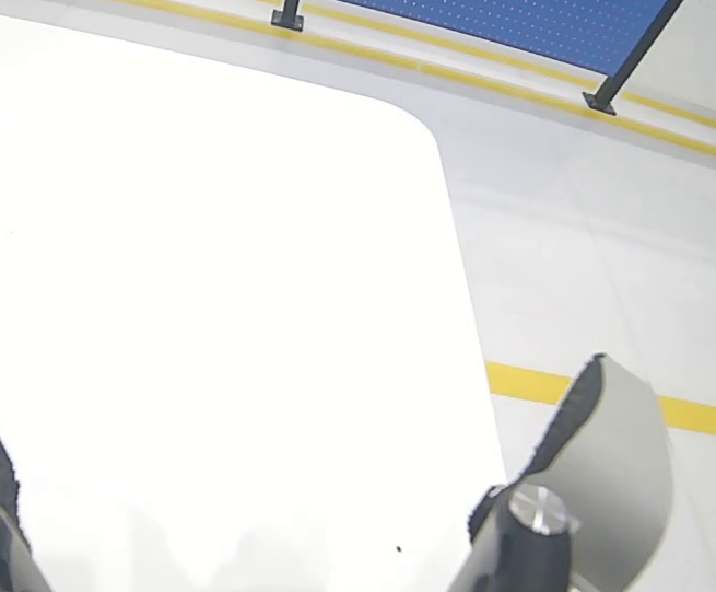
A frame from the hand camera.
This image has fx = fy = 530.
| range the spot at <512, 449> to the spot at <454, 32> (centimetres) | 199.1 |
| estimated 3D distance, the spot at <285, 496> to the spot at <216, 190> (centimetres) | 20.1 |
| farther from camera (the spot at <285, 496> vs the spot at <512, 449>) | spot at <512, 449> |
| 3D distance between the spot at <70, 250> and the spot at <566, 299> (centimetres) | 163.8 |
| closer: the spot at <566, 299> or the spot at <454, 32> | spot at <566, 299> |
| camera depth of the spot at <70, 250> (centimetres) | 26.5 |
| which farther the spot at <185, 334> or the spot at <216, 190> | spot at <216, 190> |
